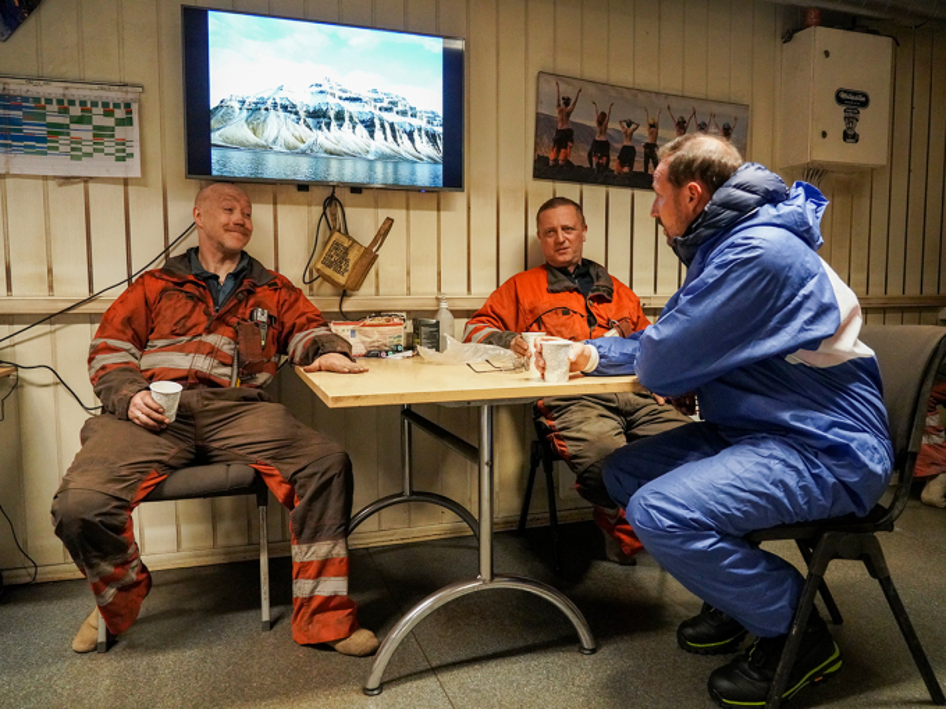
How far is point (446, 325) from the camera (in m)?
2.703
